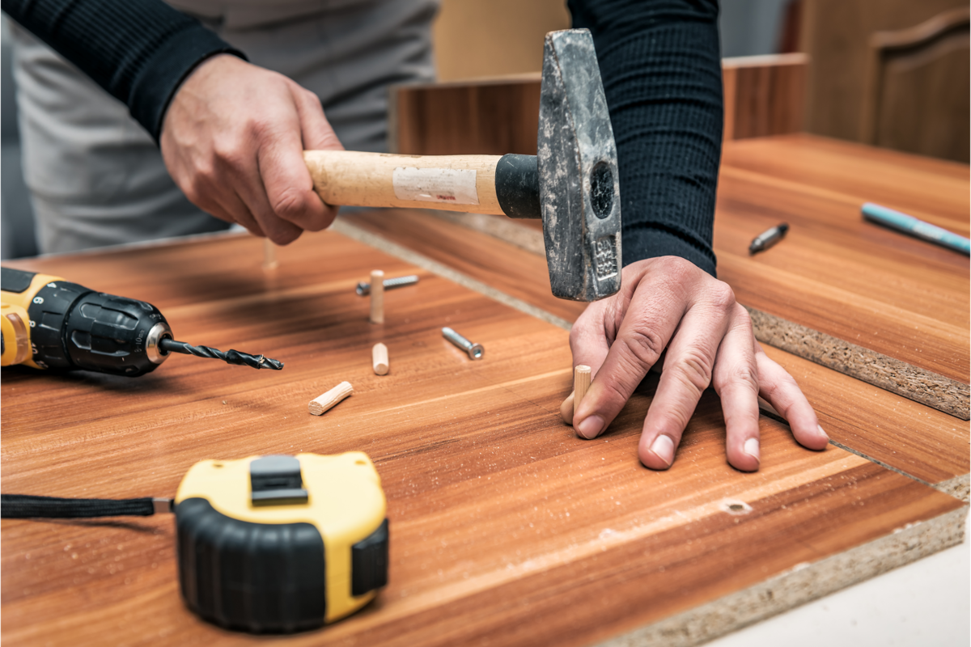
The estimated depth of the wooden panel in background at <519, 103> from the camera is 878 mm.
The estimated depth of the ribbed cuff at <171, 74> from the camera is 648 mm.
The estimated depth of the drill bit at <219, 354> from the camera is 532 mm.
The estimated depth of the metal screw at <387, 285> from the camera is 662 mm.
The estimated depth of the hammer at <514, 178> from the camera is 501 mm.
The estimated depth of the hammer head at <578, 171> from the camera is 465 mm.
